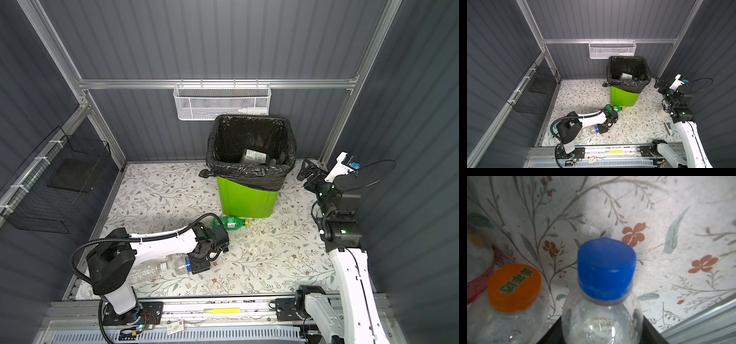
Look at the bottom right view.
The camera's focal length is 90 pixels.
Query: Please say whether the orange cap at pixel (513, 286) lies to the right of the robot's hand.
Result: no
